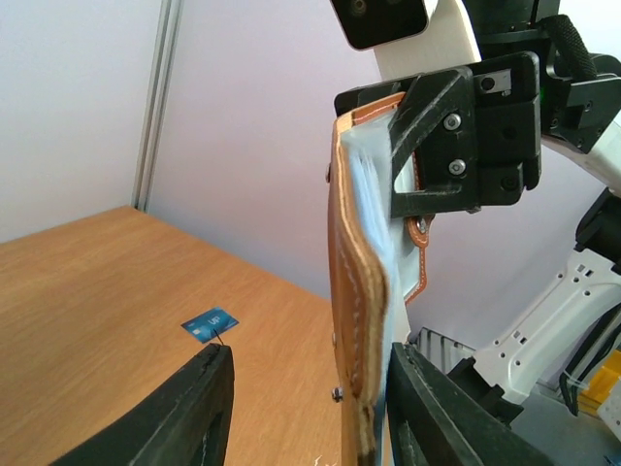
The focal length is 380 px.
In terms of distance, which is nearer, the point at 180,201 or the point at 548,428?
the point at 548,428

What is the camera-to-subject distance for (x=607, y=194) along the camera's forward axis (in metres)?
0.429

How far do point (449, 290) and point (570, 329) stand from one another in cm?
35.4

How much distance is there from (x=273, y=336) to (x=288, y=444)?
19.7 centimetres

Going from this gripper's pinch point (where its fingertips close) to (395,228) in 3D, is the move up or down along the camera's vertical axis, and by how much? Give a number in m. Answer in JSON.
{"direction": "up", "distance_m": 0.034}

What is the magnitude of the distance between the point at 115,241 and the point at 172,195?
0.196 m

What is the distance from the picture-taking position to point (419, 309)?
813mm

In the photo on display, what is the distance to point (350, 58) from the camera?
0.707 meters

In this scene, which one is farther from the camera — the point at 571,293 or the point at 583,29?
the point at 583,29

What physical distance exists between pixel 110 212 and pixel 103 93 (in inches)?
10.38

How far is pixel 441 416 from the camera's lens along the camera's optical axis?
6.5 cm

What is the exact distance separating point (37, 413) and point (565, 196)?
84.0 centimetres

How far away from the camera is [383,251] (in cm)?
8.4

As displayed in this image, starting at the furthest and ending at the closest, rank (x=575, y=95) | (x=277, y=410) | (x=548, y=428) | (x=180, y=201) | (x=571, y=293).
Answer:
1. (x=180, y=201)
2. (x=548, y=428)
3. (x=277, y=410)
4. (x=571, y=293)
5. (x=575, y=95)

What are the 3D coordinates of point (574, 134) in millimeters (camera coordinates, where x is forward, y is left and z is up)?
(271, -193, 69)

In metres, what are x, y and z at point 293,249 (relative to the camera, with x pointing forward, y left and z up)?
(0.852, 0.031, -0.042)

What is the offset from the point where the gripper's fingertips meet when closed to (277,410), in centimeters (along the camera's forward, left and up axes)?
(41.7, 4.2, -21.0)

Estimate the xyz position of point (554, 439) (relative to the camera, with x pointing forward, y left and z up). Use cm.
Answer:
(62.8, -41.3, -34.9)

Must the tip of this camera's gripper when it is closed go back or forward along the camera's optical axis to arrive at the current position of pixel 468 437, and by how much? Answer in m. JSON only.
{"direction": "back", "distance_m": 0.038}

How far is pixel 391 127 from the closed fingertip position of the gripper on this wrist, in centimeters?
10.1

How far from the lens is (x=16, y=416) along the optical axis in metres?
0.402

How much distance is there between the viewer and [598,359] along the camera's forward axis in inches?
27.36

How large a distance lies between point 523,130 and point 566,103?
0.103 meters

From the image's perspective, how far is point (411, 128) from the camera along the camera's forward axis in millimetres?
151

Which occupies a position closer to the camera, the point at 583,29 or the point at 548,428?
the point at 583,29

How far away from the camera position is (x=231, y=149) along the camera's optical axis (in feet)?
2.730

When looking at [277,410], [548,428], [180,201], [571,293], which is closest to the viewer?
[571,293]
